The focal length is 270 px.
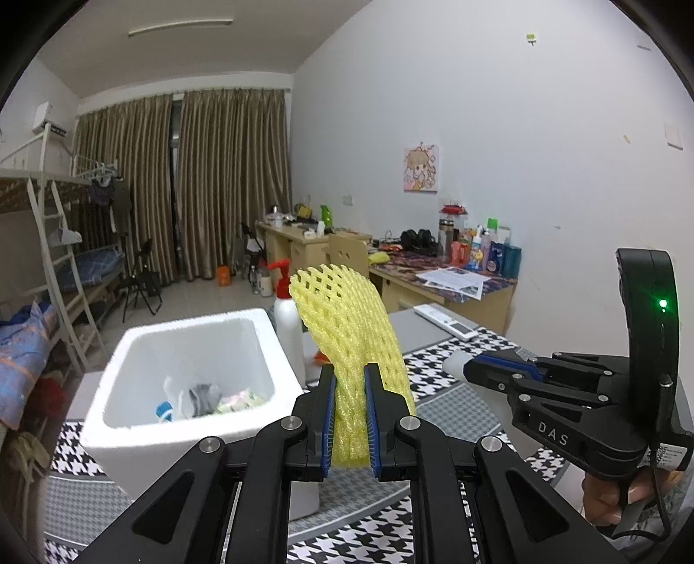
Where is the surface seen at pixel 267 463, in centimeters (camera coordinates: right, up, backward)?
(-2.2, -4.4, -6.1)

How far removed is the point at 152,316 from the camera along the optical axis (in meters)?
2.24

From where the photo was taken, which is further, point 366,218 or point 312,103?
point 312,103

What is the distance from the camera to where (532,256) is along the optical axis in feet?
3.33

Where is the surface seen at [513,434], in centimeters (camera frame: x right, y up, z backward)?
(11.6, -9.3, -14.5)

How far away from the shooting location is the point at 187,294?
2831 millimetres

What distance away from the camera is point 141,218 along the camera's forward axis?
2637mm

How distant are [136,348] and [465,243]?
4.439 ft

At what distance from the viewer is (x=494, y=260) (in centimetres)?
112.9

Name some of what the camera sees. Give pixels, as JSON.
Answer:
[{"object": "white foam box", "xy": [182, 416]}, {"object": "yellow foam net", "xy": [347, 347]}]

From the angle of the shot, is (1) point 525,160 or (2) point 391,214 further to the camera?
(2) point 391,214

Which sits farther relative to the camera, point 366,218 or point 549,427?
point 366,218

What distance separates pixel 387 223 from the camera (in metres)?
1.90

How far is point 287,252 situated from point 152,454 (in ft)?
8.35

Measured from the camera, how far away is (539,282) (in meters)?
1.01

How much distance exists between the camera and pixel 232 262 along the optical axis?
3339 millimetres

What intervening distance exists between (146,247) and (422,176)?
8.494 feet

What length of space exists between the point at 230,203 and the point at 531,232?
352.4 cm
